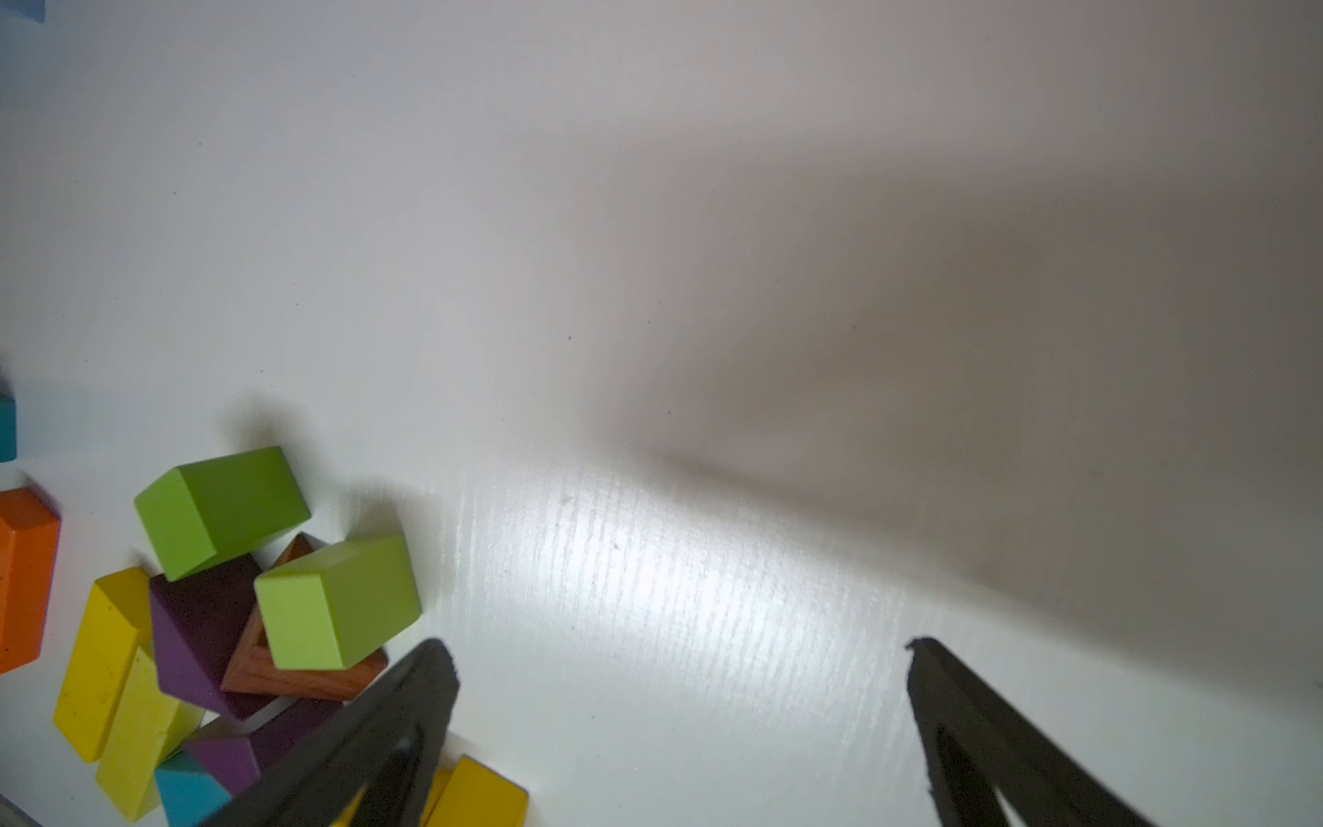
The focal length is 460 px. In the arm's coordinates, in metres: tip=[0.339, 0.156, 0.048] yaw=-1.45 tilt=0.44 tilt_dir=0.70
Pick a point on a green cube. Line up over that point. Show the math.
Green cube: at (337, 601)
Spot straight below the gripper: (705, 577)
Offset right in the image ≈ -0.109 m
Offset up in the image ≈ -0.009 m
Image right, in the arm's axes = (cos(yaw), sin(yaw)) = (cos(-1.45), sin(-1.45)) = (0.121, -0.993)
Image up, in the arm's axes = (-sin(yaw), cos(yaw)) = (0.993, 0.121)
Move = offset right × image right + offset up × image up = -0.109 × (0.121, -0.993) + (-0.009) × (0.993, 0.121) = (-0.022, 0.107) m
Target = tip + move = (0.339, 0.156) + (-0.022, 0.107) = (0.317, 0.263) m
Distance to move = √((-0.022)² + 0.107²) = 0.109 m
Lined up before moving (within 0.02 m)? 0.109 ≥ 0.02, so no
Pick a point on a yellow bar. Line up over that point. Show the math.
Yellow bar: at (154, 719)
Spot straight below the gripper: (705, 577)
Offset right in the image ≈ -0.236 m
Offset up in the image ≈ -0.085 m
Image right, in the arm's axes = (cos(yaw), sin(yaw)) = (cos(-1.45), sin(-1.45)) = (0.121, -0.993)
Image up, in the arm's axes = (-sin(yaw), cos(yaw)) = (0.993, 0.121)
Move = offset right × image right + offset up × image up = -0.236 × (0.121, -0.993) + (-0.085) × (0.993, 0.121) = (-0.113, 0.224) m
Target = tip + move = (0.339, 0.156) + (-0.113, 0.224) = (0.226, 0.380) m
Distance to move = √((-0.113)² + 0.224²) = 0.251 m
Lined up before moving (within 0.02 m)? 0.251 ≥ 0.02, so no
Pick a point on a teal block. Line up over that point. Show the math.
Teal block: at (195, 794)
Spot straight below the gripper: (705, 577)
Offset right in the image ≈ -0.216 m
Offset up in the image ≈ -0.113 m
Image right, in the arm's axes = (cos(yaw), sin(yaw)) = (cos(-1.45), sin(-1.45)) = (0.121, -0.993)
Image up, in the arm's axes = (-sin(yaw), cos(yaw)) = (0.993, 0.121)
Move = offset right × image right + offset up × image up = -0.216 × (0.121, -0.993) + (-0.113) × (0.993, 0.121) = (-0.138, 0.201) m
Target = tip + move = (0.339, 0.156) + (-0.138, 0.201) = (0.201, 0.357) m
Distance to move = √((-0.138)² + 0.201²) = 0.244 m
Lined up before moving (within 0.02 m)? 0.244 ≥ 0.02, so no
